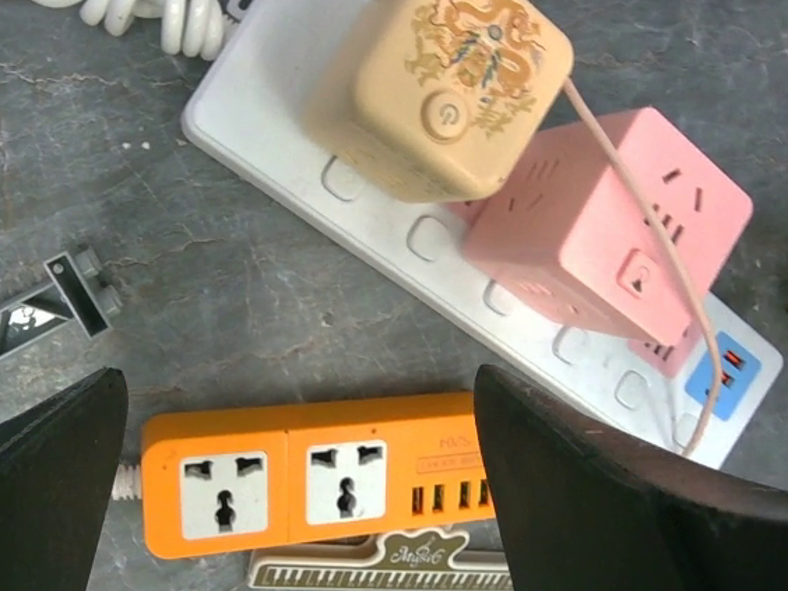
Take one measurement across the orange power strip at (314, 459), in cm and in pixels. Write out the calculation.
Actual size ≈ 5.5 cm
Edge pixels: (311, 404), (320, 540)
Size in the image = √((320 - 311)² + (540 - 404)²) = 136 px
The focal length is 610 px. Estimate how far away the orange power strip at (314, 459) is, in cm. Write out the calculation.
Depth = focal length × actual size / size in the image = 610 × 5.5 / 136 = 24.7 cm
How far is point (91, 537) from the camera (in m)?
0.12
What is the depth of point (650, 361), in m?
0.28
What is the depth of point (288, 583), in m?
0.27
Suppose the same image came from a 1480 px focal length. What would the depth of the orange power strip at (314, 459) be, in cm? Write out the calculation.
Depth = focal length × actual size / size in the image = 1480 × 5.5 / 136 = 59.9 cm
